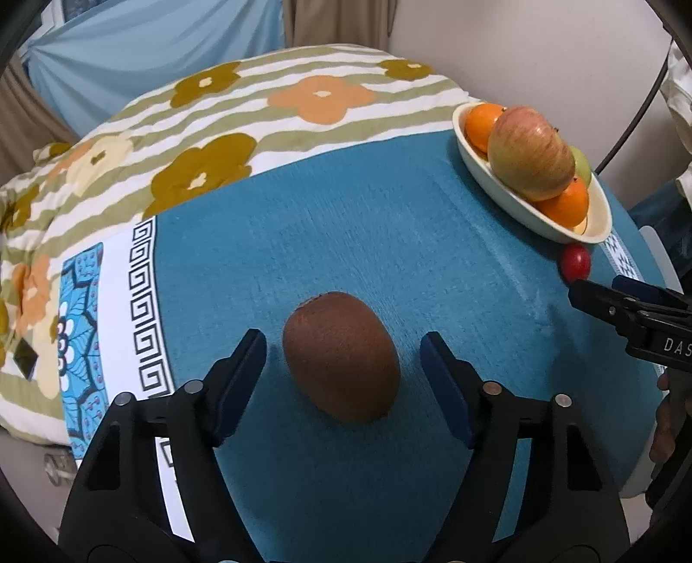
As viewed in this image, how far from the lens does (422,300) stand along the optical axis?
155 millimetres

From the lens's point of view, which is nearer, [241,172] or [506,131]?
[506,131]

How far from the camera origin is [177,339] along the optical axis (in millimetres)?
136

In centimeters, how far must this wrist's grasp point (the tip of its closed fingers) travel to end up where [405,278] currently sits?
5.7

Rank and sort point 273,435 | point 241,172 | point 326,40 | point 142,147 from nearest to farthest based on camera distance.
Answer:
point 273,435, point 241,172, point 142,147, point 326,40

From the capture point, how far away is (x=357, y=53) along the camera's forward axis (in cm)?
81.8

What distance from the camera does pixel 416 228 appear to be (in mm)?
181

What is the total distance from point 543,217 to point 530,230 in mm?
43

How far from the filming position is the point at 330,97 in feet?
2.02

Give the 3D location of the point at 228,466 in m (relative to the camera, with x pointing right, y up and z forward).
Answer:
(-0.062, -0.108, 0.102)

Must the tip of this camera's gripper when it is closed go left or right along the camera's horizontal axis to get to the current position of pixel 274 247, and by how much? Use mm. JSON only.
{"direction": "left", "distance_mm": 45}

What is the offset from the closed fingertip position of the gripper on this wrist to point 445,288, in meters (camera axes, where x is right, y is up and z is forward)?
(0.064, 0.020, 0.029)

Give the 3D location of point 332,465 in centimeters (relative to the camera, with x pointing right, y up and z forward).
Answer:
(-0.6, -10.3, 10.8)

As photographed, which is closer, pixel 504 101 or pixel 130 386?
pixel 130 386

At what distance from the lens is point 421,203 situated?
7.66 inches

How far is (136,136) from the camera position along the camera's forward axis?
552 millimetres

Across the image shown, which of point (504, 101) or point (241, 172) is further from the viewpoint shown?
point (504, 101)

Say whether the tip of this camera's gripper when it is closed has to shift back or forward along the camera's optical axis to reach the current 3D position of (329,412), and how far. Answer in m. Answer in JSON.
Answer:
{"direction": "back", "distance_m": 0.026}

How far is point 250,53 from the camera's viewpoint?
38.26 inches

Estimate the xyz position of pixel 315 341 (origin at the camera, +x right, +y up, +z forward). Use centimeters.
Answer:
(-1.2, -3.2, 10.8)

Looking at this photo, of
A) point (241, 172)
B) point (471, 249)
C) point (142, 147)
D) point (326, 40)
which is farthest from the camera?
point (326, 40)

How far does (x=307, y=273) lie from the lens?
6.38 inches

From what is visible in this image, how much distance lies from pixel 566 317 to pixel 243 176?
50.5 cm

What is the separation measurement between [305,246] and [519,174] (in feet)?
0.50

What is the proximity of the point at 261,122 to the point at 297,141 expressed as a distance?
0.392 feet

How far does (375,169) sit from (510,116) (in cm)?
11.9

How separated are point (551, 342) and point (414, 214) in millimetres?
140
